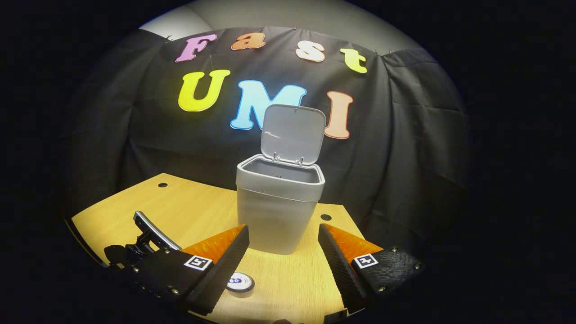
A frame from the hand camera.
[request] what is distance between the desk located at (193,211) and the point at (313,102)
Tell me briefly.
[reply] My estimate is 795 mm.
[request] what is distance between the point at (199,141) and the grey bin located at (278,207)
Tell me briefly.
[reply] My estimate is 613 mm.
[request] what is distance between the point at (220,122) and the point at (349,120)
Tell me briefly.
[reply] My estimate is 687 mm.
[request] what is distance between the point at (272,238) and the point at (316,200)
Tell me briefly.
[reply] My estimate is 169 mm.
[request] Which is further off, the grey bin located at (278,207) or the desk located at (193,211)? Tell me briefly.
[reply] The desk.
